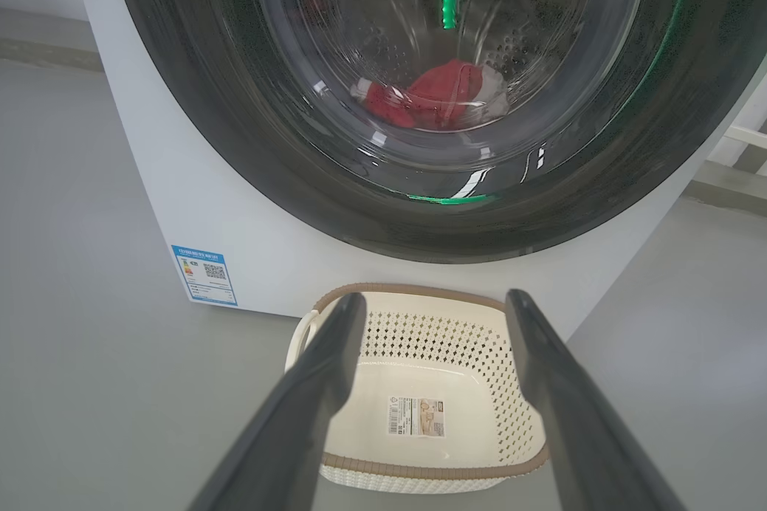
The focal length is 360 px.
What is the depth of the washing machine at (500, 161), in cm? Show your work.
Physical size ~ 57.3 cm
Edge pixels: (136, 161), (702, 161)
Size in the image = 702 - 136 = 566 px
Distance from the camera = focal length * physical size / size in the image = 360 * 57.3 / 566 = 36.4 cm
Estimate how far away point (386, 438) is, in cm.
43.5
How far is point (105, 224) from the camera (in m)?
0.613
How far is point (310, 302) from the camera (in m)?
0.498
